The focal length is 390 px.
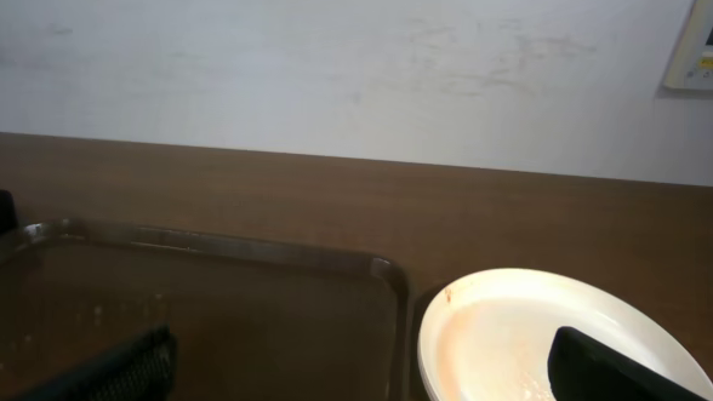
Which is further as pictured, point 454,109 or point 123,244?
point 454,109

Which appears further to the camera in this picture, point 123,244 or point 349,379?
point 123,244

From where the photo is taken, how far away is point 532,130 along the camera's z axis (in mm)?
580

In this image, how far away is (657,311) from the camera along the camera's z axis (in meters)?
0.351

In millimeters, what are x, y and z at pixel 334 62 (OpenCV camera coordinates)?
(-32, -201, 571)

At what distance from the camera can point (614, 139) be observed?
57.2 cm

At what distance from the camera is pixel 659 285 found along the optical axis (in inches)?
15.11

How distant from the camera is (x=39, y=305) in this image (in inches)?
13.12

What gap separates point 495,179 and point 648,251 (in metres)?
0.211

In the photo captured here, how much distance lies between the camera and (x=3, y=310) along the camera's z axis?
328 millimetres

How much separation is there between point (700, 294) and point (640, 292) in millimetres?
57

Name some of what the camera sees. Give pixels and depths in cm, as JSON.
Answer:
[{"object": "top plate", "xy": [522, 337], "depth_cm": 31.6}]

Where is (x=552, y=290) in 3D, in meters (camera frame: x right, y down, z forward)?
(0.172, 0.079, 0.342)

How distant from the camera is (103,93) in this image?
0.638 meters

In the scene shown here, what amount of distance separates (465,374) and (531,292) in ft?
0.354

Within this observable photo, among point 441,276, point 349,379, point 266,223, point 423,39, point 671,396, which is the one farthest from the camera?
point 423,39

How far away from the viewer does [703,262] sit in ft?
1.373

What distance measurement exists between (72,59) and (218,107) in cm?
24.0
